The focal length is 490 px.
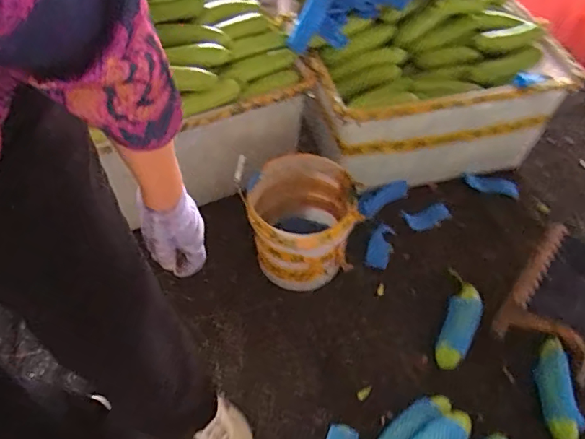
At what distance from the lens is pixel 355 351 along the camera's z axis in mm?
1140

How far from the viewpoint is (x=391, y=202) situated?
134.9 centimetres

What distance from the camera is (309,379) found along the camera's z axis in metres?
1.096

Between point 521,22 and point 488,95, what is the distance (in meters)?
0.321

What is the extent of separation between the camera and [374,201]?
4.402 ft

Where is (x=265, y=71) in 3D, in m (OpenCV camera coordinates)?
(-0.064, -0.351, 1.169)

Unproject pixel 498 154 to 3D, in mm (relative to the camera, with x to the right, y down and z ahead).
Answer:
(608, -190, 1439)

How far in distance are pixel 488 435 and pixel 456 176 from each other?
0.751 m

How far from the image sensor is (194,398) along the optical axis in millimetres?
805

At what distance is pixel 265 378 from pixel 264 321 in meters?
0.135

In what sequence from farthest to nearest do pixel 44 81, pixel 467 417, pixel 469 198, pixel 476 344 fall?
pixel 469 198
pixel 476 344
pixel 467 417
pixel 44 81

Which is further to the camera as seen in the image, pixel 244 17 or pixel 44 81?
pixel 244 17

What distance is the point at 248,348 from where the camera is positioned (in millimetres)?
1130

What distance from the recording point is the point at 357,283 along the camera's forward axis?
4.097 feet

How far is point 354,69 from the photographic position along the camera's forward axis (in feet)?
4.192

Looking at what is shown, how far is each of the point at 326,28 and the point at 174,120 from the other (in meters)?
0.910

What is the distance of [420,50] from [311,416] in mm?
968

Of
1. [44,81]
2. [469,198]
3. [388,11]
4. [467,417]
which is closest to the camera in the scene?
[44,81]

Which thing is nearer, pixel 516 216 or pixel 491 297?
pixel 491 297

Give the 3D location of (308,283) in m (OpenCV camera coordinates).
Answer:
(0.039, 0.155, 1.195)

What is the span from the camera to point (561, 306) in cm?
106.4

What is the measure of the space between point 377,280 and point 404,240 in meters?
0.142

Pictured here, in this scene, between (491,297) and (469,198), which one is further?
(469,198)
